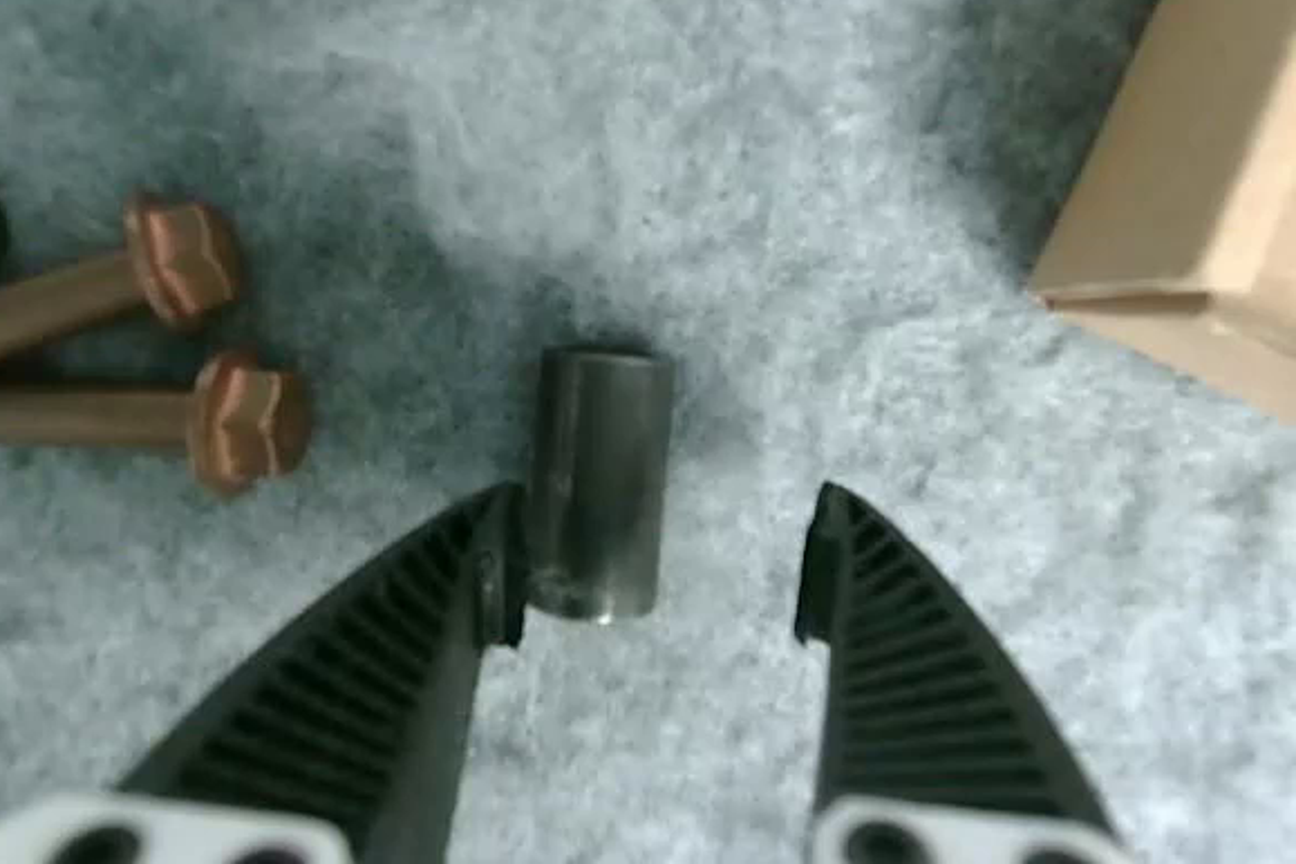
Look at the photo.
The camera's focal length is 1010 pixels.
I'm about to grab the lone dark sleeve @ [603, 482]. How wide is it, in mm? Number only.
17
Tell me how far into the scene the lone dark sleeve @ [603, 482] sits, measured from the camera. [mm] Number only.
125
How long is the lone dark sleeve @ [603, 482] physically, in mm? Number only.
34
